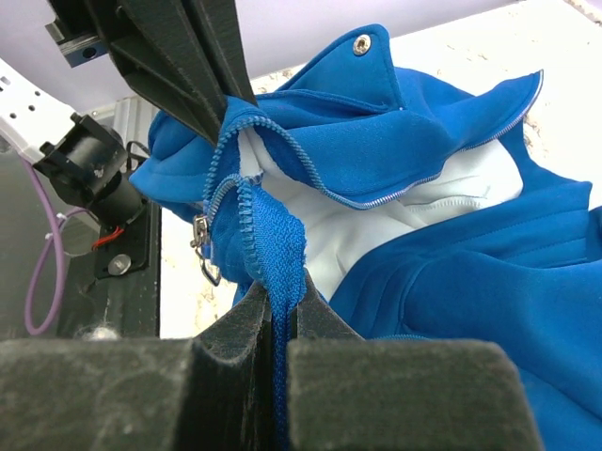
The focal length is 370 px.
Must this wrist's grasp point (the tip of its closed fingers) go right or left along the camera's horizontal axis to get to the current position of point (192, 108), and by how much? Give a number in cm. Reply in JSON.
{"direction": "left", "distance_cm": 4.4}

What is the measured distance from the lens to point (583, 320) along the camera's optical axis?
208mm

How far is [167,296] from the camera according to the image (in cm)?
43.4

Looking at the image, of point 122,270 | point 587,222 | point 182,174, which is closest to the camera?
point 182,174

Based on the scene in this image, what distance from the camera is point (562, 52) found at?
1.774 ft

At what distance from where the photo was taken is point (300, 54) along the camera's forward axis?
2.212 feet

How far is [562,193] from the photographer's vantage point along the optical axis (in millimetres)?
316

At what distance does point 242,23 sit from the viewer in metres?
0.610

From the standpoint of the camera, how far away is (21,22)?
554 millimetres

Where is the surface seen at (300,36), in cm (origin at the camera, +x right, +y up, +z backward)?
(-0.6, 33.9, -64.7)

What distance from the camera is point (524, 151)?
43.5 cm

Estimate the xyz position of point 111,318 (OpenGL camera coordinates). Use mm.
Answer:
(-226, -106, -430)

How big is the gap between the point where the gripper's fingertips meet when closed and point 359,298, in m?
0.182

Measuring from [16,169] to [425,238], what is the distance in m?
0.678

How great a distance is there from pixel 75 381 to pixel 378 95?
0.231 metres

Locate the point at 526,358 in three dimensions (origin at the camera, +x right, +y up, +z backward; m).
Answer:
(0.135, -0.079, -0.221)

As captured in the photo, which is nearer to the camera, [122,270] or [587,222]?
[587,222]

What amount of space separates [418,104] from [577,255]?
0.193 m

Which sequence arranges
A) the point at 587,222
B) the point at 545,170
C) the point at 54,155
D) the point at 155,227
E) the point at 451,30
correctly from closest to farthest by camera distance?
the point at 587,222 < the point at 54,155 < the point at 545,170 < the point at 155,227 < the point at 451,30

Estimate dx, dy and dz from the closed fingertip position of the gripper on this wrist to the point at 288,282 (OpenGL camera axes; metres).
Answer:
(0.001, 0.003, 0.039)

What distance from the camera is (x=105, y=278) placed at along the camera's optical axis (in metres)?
0.463

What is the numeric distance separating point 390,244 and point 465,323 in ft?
0.366

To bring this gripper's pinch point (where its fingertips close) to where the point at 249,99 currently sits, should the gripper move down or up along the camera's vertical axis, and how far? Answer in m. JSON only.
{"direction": "up", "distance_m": 0.073}

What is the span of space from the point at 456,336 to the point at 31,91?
0.447 metres

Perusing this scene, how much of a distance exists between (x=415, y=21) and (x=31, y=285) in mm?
746

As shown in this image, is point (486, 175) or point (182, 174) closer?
point (182, 174)

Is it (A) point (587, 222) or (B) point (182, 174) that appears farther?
(A) point (587, 222)
